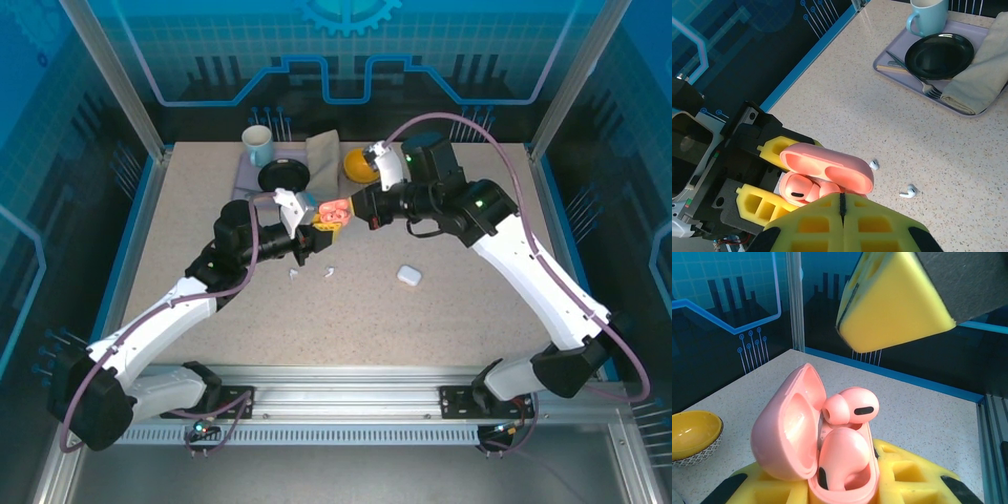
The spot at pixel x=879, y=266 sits 7 centimeters from the camera.
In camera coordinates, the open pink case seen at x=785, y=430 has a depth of 5 centimeters.
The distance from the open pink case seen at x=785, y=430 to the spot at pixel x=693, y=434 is 48 centimeters.
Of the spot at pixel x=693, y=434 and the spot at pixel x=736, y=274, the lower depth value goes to the spot at pixel x=693, y=434.
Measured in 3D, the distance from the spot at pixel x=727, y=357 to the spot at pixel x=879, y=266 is 65 centimeters.
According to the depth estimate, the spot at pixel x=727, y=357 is 62 centimeters from the camera.
